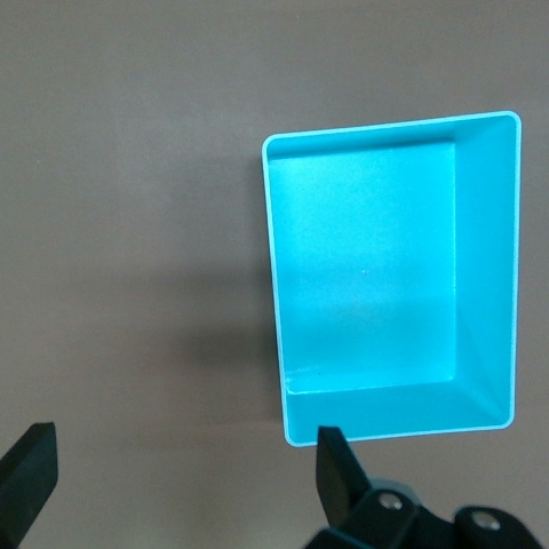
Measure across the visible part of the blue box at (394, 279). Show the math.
Actual span ≈ 25.1 cm
Endpoints: (274, 289), (517, 269)
Apparent span = sqrt((517 - 274)^2 + (289 - 269)^2) = 244 px
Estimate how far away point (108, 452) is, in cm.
58.0
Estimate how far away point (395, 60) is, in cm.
49.0
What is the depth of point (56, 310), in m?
0.547
